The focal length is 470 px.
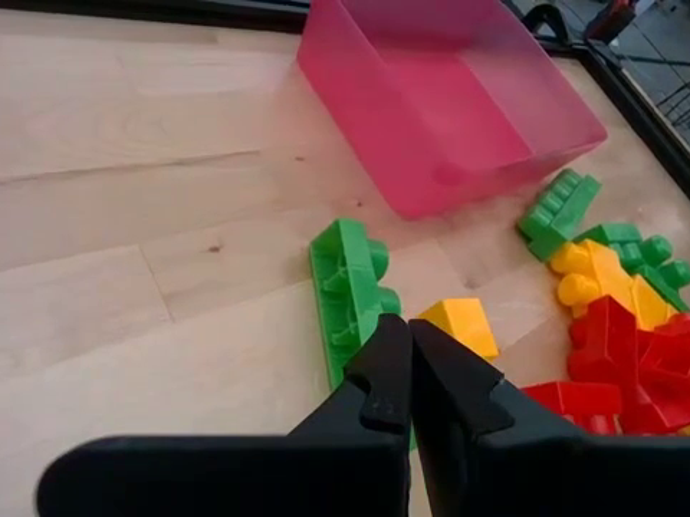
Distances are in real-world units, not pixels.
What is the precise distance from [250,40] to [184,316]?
0.761ft

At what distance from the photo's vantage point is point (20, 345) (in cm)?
18.9

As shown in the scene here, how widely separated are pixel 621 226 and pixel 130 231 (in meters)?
0.399

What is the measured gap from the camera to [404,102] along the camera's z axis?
0.964 ft

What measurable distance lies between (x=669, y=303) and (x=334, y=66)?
1.180 ft

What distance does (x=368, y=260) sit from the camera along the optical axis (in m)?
0.254

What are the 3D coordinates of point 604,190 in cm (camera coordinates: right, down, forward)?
(29.9, -7.9, 52.5)

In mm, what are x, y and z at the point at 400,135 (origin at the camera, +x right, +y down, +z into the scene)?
(37, -81, 306)

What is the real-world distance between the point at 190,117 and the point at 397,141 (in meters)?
0.132

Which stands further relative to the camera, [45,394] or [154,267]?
[154,267]

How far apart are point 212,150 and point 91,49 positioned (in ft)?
0.301

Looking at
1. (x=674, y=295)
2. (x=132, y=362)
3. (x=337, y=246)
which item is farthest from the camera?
(x=674, y=295)

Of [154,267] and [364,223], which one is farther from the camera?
[364,223]

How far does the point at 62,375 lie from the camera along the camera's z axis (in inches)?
7.50

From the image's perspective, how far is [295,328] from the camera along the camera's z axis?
0.250 metres

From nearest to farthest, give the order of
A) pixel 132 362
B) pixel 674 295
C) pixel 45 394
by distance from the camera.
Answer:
pixel 45 394 < pixel 132 362 < pixel 674 295

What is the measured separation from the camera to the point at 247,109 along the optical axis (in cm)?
31.7

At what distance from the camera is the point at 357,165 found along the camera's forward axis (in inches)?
13.37

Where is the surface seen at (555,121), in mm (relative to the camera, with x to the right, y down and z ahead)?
(211, -138, 460)

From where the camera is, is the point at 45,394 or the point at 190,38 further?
the point at 190,38

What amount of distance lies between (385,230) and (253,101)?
0.418ft

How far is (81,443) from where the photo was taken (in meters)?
0.182

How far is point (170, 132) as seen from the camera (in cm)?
27.7
